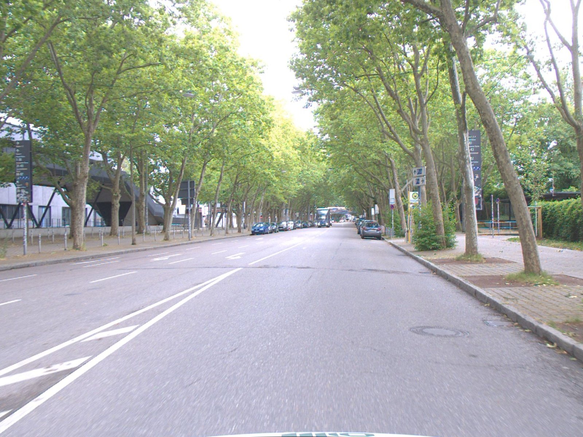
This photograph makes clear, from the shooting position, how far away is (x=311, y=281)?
559 inches

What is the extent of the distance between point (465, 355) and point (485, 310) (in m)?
4.10

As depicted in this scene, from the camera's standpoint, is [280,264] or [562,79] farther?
[562,79]

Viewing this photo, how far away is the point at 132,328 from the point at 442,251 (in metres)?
20.9

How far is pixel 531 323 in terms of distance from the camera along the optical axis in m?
8.90

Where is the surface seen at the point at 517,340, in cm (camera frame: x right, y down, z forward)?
(304, 156, 790)

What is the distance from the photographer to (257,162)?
6772cm

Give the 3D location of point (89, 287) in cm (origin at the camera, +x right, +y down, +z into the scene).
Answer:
(-451, 148, 1323)

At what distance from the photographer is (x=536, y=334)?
330 inches

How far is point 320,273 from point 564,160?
59022mm

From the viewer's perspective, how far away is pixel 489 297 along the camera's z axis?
11.7 metres

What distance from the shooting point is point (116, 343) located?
23.1 feet

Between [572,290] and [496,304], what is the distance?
2.05 meters

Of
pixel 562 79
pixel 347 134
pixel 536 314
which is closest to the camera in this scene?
pixel 536 314

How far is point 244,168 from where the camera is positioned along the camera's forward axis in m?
64.5

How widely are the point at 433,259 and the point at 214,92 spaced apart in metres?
33.6

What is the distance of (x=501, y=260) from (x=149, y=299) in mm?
14011

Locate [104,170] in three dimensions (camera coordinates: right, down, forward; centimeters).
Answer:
(-1922, -467, 6073)

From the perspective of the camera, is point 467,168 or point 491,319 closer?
point 491,319

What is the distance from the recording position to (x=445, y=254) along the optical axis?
84.2ft

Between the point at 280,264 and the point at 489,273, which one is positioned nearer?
the point at 489,273

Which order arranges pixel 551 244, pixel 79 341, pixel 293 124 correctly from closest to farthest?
pixel 79 341 → pixel 551 244 → pixel 293 124

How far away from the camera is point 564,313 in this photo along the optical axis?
9343 millimetres
